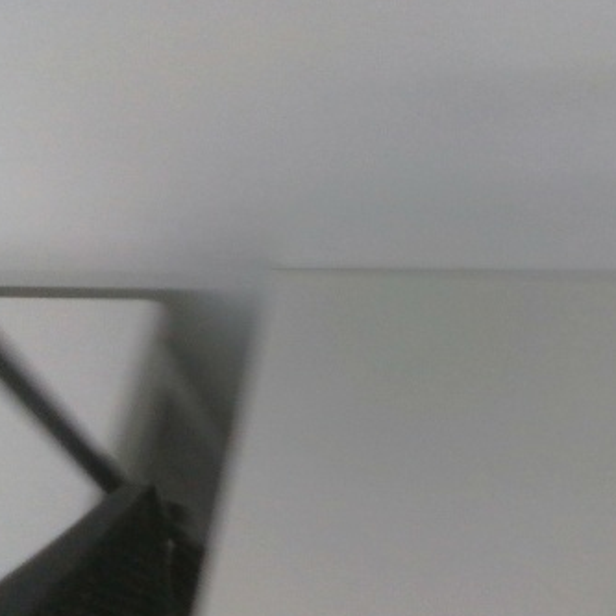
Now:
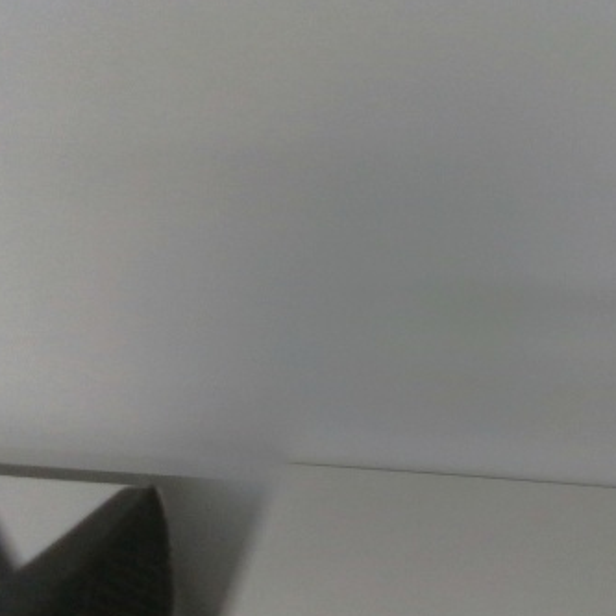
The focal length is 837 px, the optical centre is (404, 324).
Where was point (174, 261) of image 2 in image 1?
[132, 70]
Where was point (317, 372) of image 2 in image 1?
[293, 178]
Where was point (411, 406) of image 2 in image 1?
[390, 206]
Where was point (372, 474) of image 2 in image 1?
[359, 276]
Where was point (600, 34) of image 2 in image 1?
out of view
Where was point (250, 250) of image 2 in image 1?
[207, 53]
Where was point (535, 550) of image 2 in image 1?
[518, 338]
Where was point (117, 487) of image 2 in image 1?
[115, 302]
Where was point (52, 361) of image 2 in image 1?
[29, 182]
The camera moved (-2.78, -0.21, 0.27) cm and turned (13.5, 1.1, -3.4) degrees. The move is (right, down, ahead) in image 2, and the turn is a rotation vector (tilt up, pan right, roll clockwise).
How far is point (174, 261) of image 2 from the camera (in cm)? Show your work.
In image 1: (132, 70)
Lens distortion: small
With the camera's turn undone = (132, 70) rotated by (-13.5, -1.1, 3.4) degrees = (136, 258)
Parallax in x = 136 - 174 = -38 px
Pixels from centre = 136 - 404 = -268 px
Depth = (focal length × move right - pixels from centre × move ahead) / parallax = (837 × (-2.78) - (-268) × 0.27) / (-38) = (-2326.86 - (-72.36)) / (-38) = -2254.5 / (-38) = 59.3 cm
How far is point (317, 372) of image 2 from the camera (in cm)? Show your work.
In image 1: (293, 178)
Lens distortion: small
With the camera's turn undone = (293, 178) rotated by (-13.5, -1.1, 3.4) degrees = (281, 370)
Parallax in x = 281 - 317 = -36 px
Pixels from centre = 281 - 404 = -123 px
Depth = (focal length × move right - pixels from centre × move ahead) / parallax = (837 × (-2.78) - (-123) × 0.27) / (-36) = (-2326.86 - (-33.21)) / (-36) = -2293.65 / (-36) = 63.7 cm
